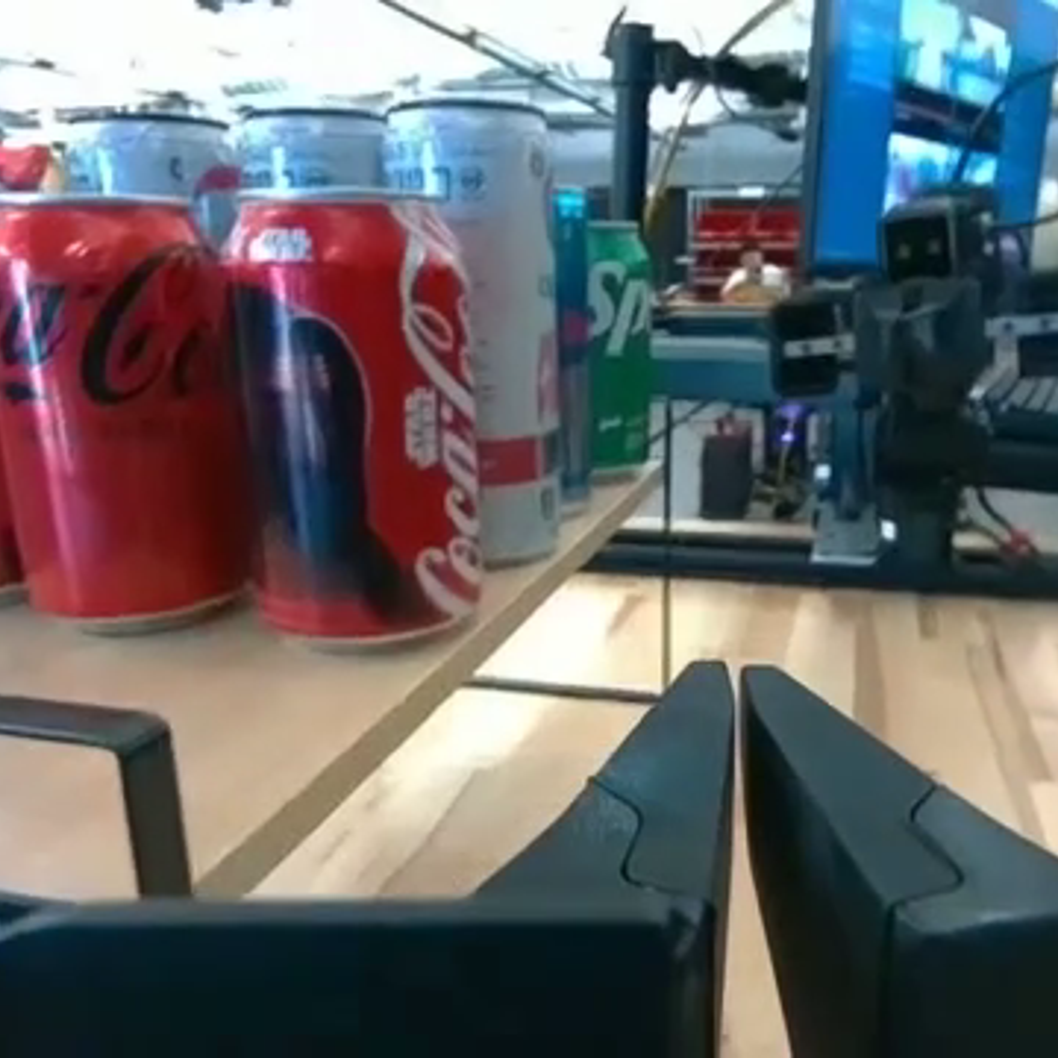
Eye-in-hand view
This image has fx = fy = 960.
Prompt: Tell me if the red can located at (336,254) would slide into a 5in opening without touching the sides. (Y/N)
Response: Y

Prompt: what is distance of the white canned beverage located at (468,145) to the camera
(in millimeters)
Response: 300

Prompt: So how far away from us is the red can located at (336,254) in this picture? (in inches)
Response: 9.0

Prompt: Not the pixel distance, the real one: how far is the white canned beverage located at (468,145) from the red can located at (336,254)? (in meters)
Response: 0.092

